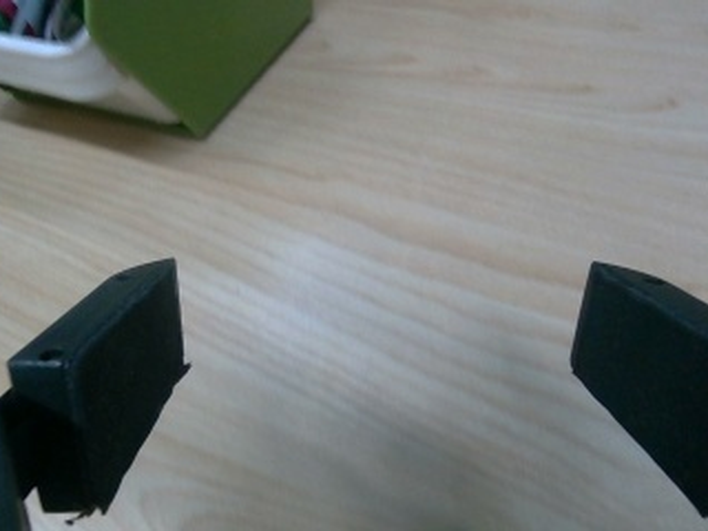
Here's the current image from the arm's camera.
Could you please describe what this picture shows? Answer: A light wood-grain surface is seen between two dark gripper fingers, with part of a green box and a white container holding some items at the top left.
From this vantage point, how far off is the box at (193,43)? In centimetres, please. Tell me briefly. Answer: Estimated at 19.5 centimetres.
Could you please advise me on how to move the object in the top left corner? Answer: Keep it level and lift it gently so that the items inside don't spill.
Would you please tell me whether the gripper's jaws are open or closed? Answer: Open, set wide apart
